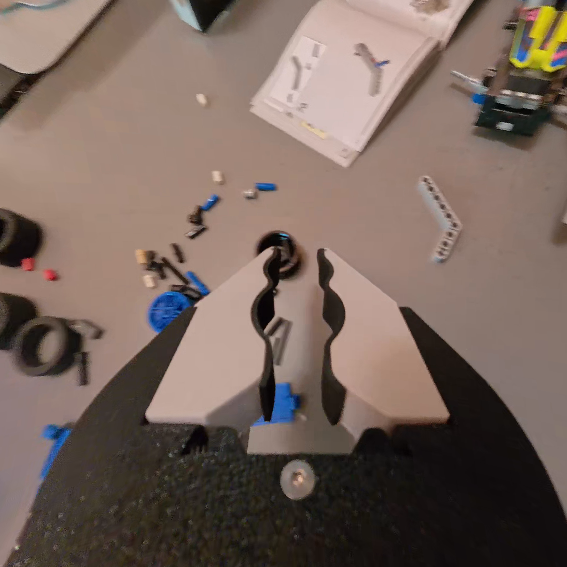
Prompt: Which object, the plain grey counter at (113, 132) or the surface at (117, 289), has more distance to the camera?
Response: plain grey counter at (113, 132)

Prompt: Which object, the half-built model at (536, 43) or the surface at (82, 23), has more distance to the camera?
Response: surface at (82, 23)

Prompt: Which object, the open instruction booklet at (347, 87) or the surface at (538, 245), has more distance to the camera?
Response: open instruction booklet at (347, 87)

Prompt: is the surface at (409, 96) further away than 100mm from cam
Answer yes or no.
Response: yes

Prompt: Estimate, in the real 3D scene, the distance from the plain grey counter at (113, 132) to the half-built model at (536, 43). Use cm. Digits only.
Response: 33.3

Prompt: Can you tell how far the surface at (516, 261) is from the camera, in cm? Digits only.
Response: 18.9

